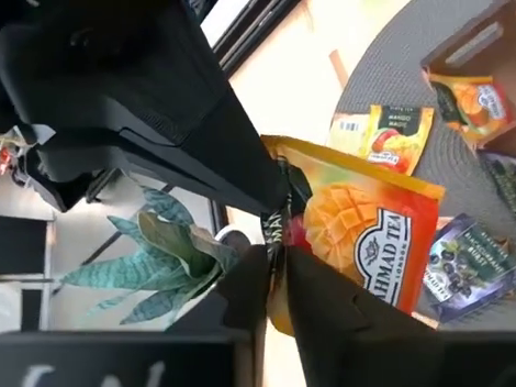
> Cropping slivers off the image's upper edge, which object is lost sooner, the orange-yellow tea sachet @ (363, 216) or the barcode @ (346, 125)?
the barcode
> Suppose the picture is rotated 180 degrees. Which side of the gripper would the barcode @ (346, 125) then be on, left or right?
left
> If a lamp at the camera lit two equally pale objects, which would get more light, the barcode @ (346, 125) or the orange-yellow tea sachet @ (363, 216)?
the orange-yellow tea sachet
> If you crop this photo a little at a time from the top edge, which of the orange-yellow tea sachet @ (363, 216) or the barcode @ (346, 125) gets cut off first?
the barcode
